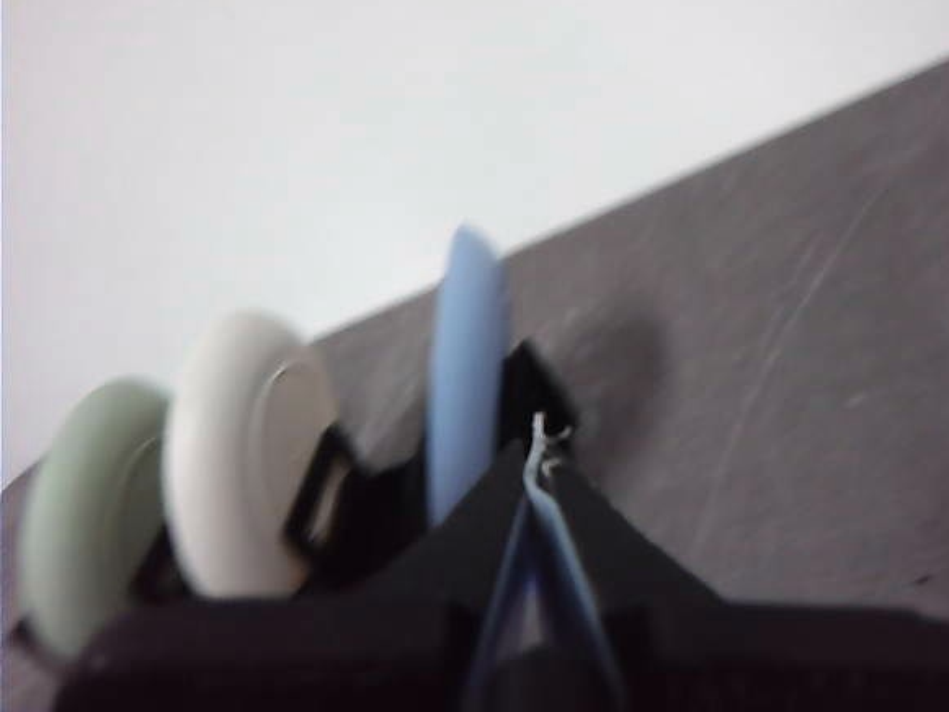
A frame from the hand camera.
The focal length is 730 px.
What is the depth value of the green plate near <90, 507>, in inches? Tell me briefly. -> It's roughly 17.9in from the lens.
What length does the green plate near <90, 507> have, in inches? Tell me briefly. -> I'd put the green plate near <90, 507> at 7.0in.
